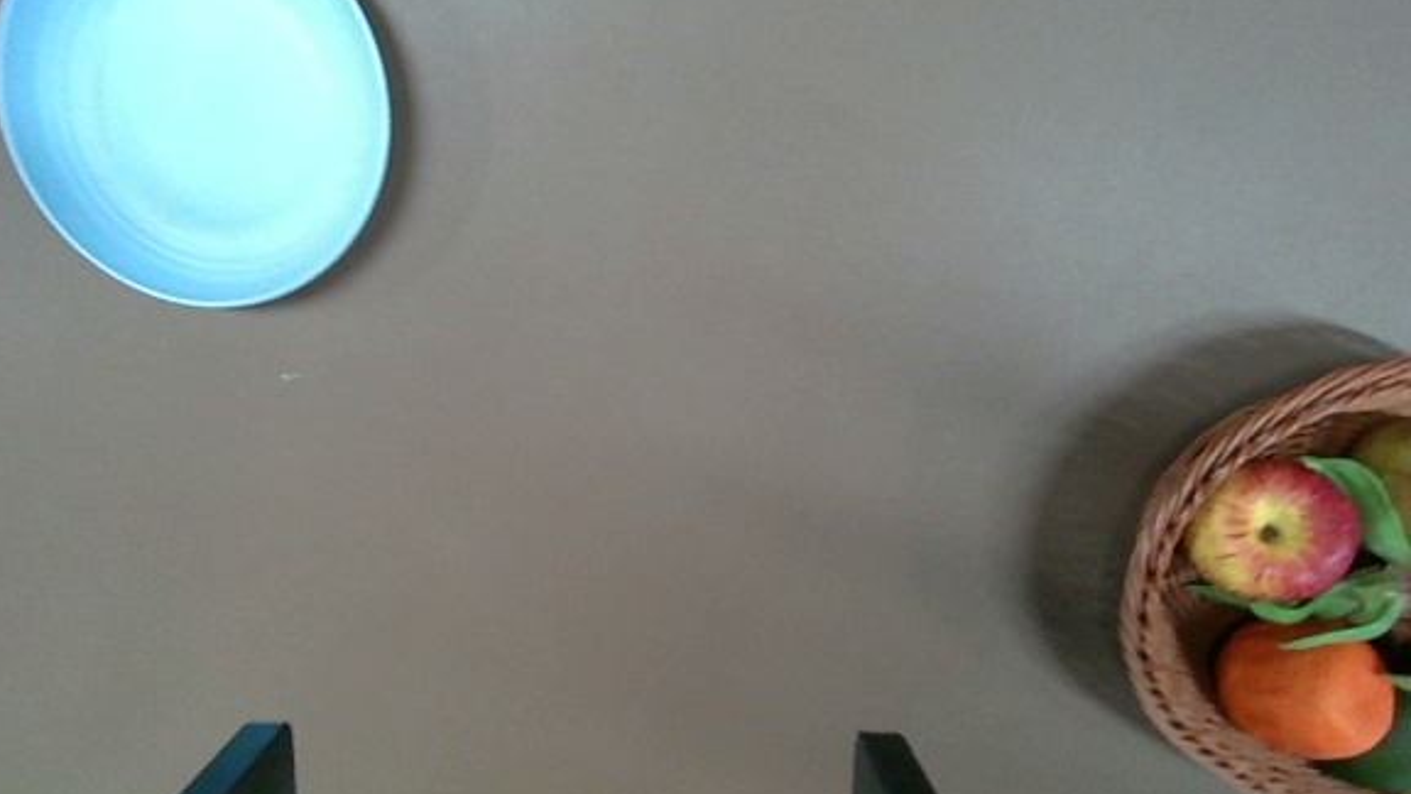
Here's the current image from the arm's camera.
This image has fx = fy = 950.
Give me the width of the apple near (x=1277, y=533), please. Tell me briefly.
Maybe 2.7 inches.
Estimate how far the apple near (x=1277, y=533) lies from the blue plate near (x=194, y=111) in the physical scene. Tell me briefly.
About 22.8 inches.
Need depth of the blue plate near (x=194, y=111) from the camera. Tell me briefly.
Approximately 19.2 inches.
